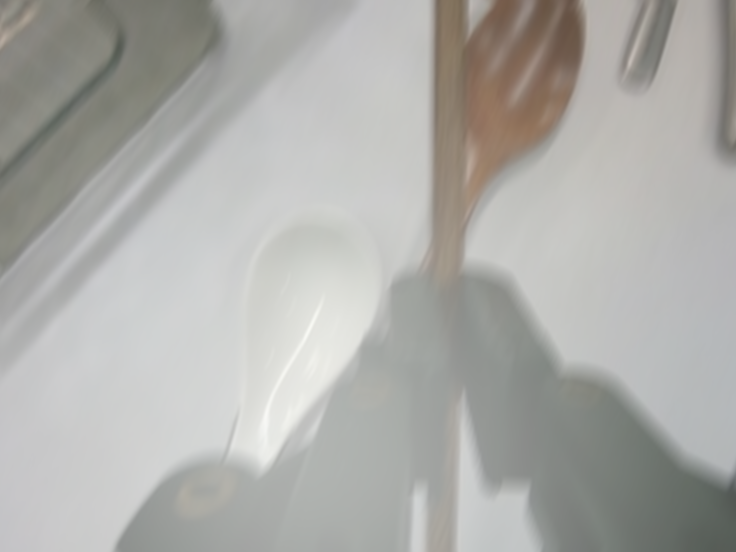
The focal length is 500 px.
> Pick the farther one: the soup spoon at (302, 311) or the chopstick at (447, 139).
the soup spoon
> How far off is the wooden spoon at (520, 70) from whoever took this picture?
0.165 m
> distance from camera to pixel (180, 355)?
0.171 m
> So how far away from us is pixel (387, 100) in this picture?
0.182 m
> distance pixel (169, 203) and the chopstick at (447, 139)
0.126 m
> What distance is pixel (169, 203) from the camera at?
0.178 m
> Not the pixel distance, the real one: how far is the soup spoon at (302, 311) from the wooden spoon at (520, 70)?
0.109 m
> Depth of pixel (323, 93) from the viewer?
0.183 m
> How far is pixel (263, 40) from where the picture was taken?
0.186 m
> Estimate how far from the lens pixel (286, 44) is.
0.186 m
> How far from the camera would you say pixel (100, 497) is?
0.165 m
